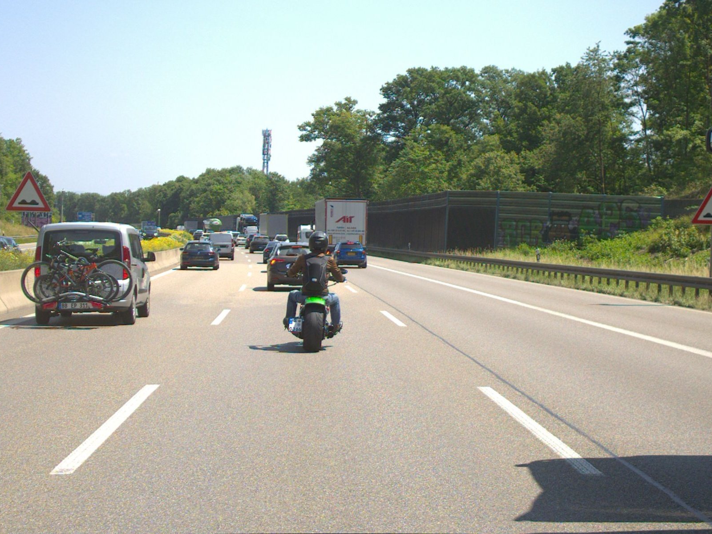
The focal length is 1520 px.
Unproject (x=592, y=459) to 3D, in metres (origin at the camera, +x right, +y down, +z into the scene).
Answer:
(1.69, 1.36, 10.94)

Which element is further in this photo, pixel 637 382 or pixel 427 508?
pixel 637 382

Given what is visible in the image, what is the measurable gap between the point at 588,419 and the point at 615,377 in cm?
450

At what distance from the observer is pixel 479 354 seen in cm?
2090

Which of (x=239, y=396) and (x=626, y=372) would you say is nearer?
(x=239, y=396)

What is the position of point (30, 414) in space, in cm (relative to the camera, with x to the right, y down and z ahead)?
(-283, 128, 1323)

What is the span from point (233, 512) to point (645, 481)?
285cm

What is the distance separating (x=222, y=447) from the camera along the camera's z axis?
11.4m

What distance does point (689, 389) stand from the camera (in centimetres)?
1637

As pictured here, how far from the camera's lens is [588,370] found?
18473 mm

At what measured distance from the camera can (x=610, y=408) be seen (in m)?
14.4

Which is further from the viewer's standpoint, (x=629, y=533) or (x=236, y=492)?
(x=236, y=492)

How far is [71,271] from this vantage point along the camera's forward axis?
25877mm

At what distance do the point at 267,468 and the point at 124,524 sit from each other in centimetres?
207

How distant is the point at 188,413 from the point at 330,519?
503 centimetres

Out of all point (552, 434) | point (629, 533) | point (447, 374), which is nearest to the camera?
point (629, 533)

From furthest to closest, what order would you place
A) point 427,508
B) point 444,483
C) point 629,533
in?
point 444,483
point 427,508
point 629,533

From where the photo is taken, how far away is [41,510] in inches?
339

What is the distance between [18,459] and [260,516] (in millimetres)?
2679

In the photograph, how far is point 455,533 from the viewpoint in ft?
26.8

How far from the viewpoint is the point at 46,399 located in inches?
566

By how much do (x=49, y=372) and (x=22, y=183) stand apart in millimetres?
22151

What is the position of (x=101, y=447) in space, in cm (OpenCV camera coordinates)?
(-188, 132, 1125)
